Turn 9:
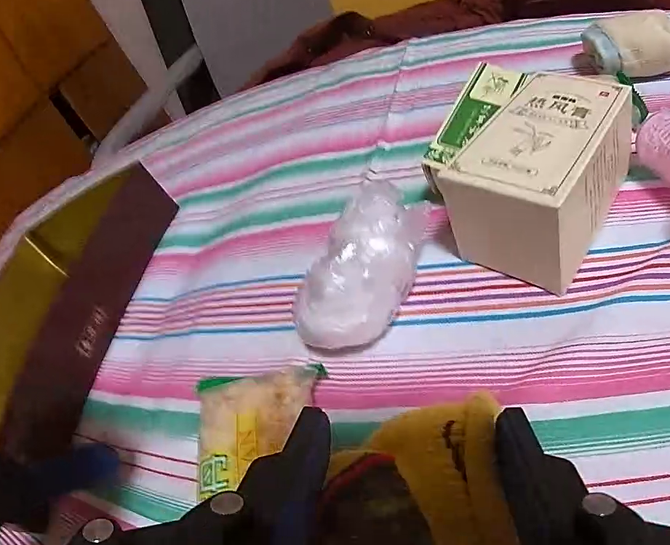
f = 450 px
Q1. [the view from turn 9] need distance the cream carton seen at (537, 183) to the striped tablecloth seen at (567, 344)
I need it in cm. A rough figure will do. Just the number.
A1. 6

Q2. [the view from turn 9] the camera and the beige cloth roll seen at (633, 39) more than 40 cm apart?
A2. no

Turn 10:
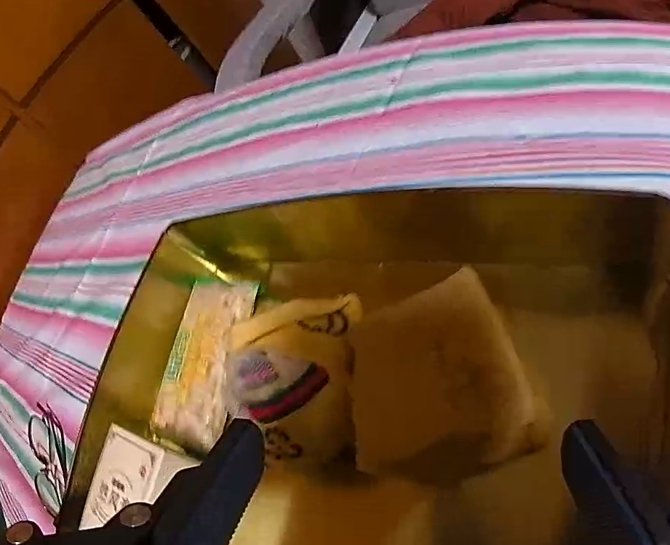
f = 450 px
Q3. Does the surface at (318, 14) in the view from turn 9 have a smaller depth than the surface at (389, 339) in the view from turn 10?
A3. no

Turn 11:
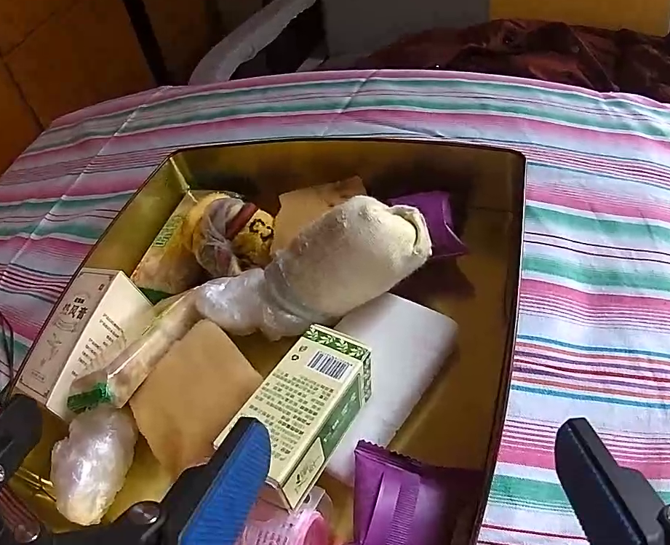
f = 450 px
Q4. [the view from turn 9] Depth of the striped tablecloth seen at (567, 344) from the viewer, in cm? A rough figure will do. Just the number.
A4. 15

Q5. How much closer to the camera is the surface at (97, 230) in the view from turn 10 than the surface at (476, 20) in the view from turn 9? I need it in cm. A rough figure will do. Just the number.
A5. 11

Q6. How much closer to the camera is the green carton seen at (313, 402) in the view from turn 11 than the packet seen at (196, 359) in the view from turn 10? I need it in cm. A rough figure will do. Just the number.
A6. 8

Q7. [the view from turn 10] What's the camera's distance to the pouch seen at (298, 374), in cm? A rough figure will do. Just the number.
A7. 17

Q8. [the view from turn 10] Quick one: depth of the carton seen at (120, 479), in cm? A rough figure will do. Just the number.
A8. 19

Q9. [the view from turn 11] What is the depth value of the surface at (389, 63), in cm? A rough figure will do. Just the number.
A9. 63

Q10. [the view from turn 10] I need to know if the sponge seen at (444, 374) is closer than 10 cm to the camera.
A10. no

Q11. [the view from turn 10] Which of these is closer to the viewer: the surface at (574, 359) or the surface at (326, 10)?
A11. surface at (574, 359)

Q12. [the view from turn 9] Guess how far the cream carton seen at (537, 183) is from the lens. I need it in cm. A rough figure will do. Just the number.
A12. 15

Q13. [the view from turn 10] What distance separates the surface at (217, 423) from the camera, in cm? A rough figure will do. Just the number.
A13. 22

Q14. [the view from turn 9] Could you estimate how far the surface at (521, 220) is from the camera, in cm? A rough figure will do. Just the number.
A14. 15

